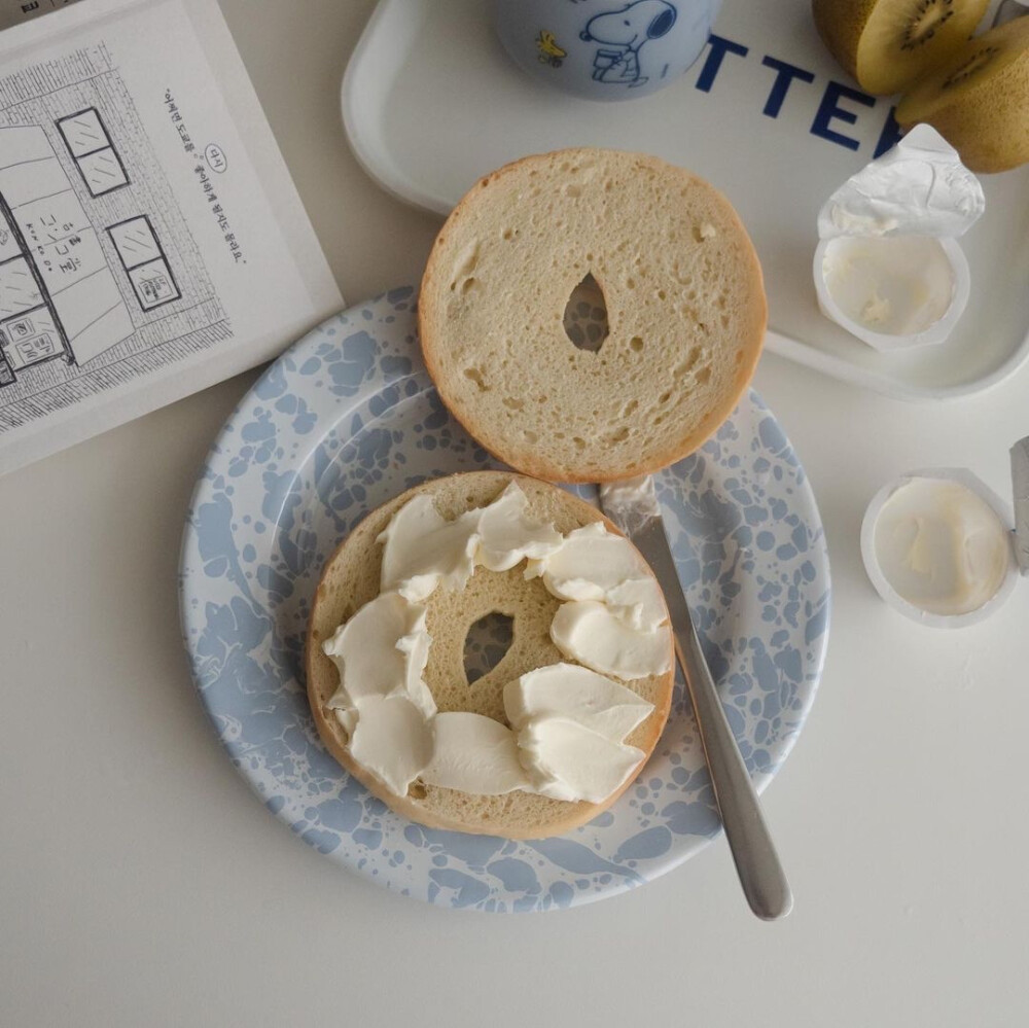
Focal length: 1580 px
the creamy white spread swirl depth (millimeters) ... 465
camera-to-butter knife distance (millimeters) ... 485
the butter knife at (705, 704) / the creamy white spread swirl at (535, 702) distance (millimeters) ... 56
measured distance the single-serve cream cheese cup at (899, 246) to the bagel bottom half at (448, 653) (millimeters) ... 198
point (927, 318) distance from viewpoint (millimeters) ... 508
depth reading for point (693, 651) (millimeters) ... 490
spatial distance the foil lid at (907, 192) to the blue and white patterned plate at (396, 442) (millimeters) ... 179
